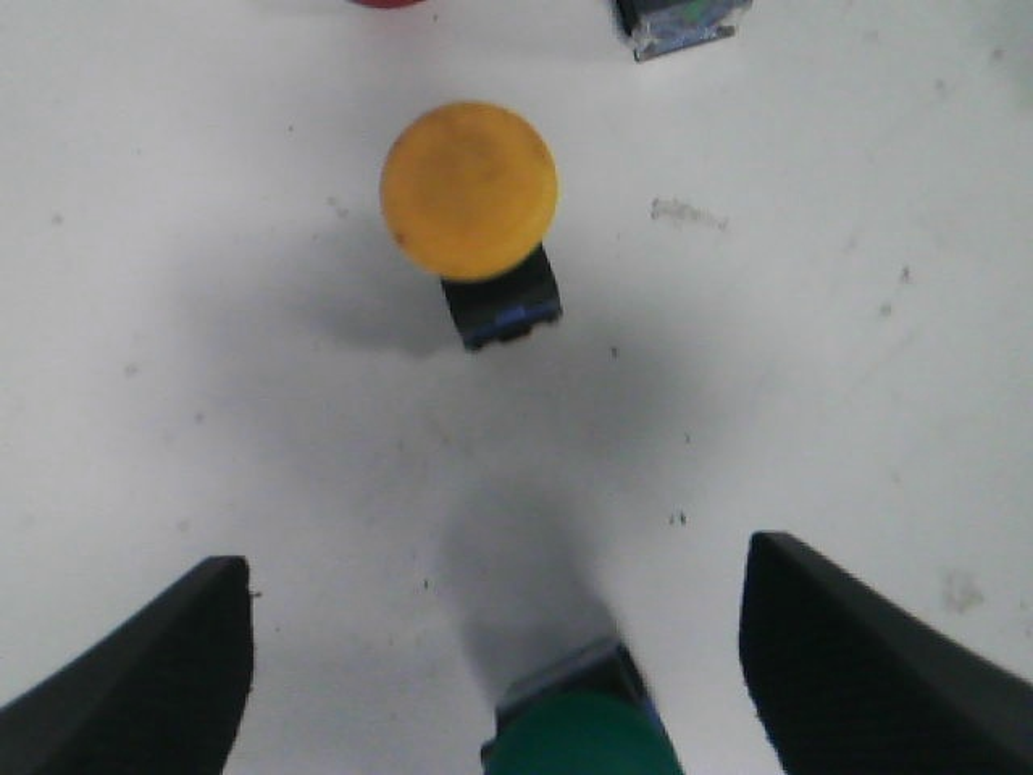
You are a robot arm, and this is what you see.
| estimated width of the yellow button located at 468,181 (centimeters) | 3.6 |
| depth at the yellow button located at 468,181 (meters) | 0.158 |
